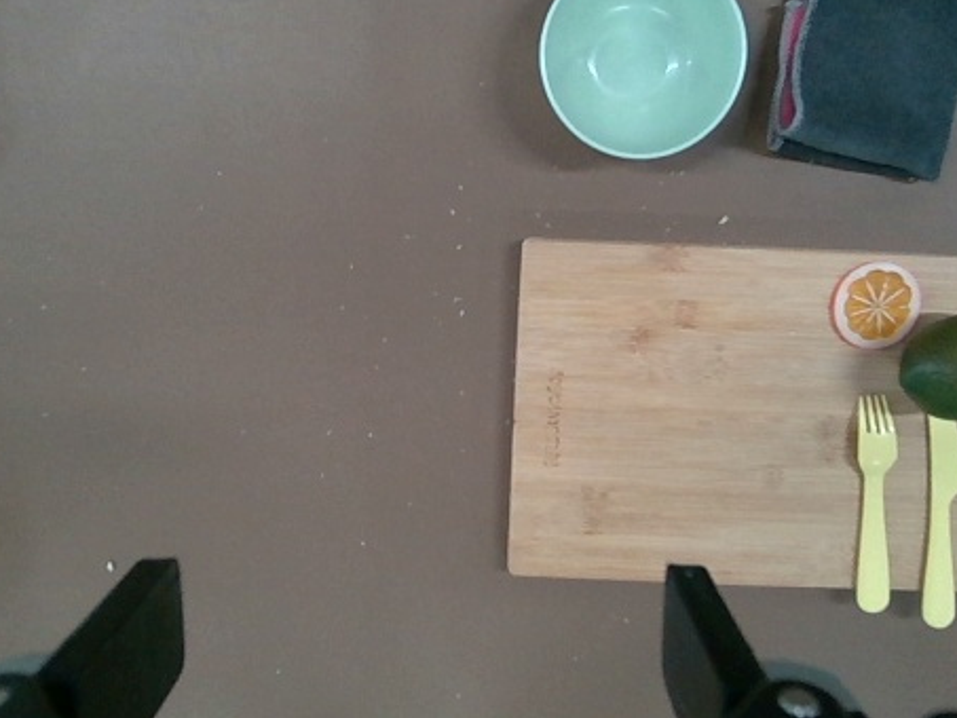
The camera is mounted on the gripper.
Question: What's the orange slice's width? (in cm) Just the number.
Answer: 6

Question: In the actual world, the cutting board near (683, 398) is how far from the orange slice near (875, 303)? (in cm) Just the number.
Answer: 14

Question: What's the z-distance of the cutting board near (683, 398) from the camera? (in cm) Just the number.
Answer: 54

